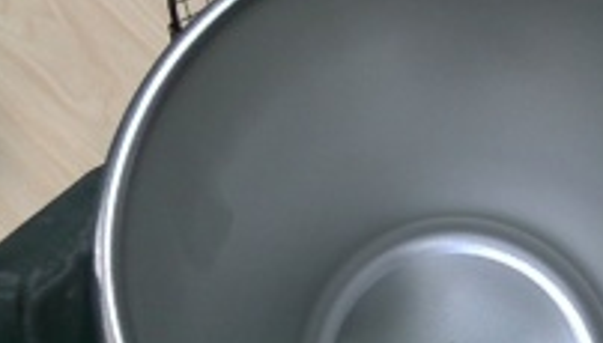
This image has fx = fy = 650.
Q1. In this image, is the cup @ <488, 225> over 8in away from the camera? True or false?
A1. false

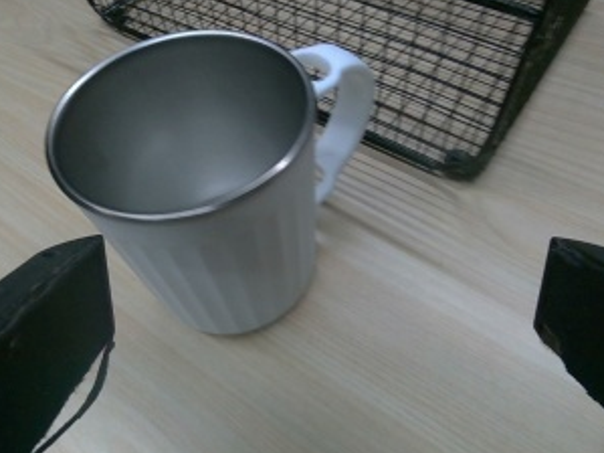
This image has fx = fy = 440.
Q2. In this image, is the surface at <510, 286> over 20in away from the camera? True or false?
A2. false

